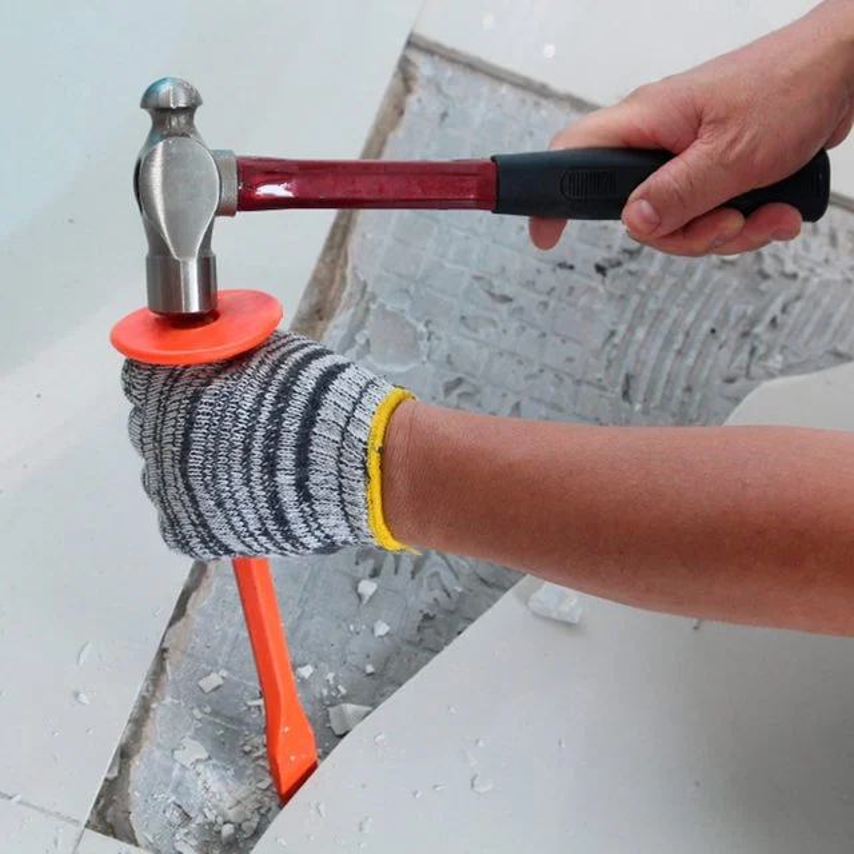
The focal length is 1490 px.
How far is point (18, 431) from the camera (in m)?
0.843
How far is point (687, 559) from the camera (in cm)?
59.8
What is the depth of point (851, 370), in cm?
86.9
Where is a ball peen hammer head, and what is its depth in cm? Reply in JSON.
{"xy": [182, 200], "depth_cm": 65.9}
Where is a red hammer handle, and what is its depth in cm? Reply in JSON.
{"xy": [363, 184], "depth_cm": 69.9}
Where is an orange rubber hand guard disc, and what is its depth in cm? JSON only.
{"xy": [202, 338], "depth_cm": 65.6}
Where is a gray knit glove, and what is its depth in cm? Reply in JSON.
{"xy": [263, 450], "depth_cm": 66.7}
